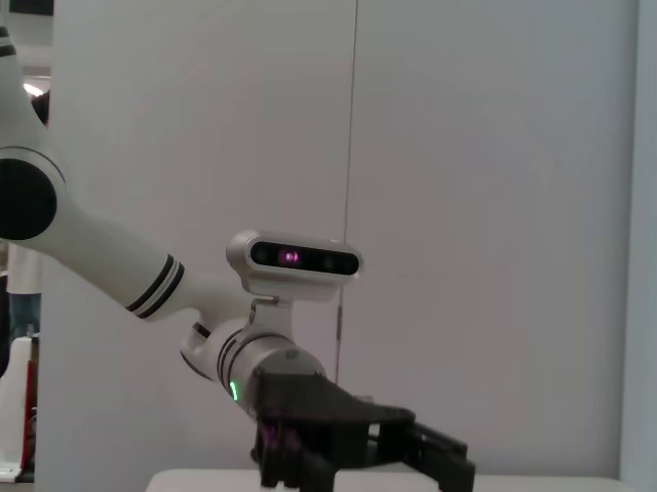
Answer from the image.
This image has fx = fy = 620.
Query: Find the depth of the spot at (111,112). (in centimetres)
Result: Looks like 74.2 cm.
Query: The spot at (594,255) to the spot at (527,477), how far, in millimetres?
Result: Approximately 292 mm.
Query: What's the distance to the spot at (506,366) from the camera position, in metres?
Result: It's about 0.790 m away.
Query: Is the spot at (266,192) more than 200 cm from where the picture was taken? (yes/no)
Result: No
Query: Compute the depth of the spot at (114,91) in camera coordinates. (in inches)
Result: The depth is 29.2 in.
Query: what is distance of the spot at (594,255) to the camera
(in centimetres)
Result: Depth: 79.7 cm.
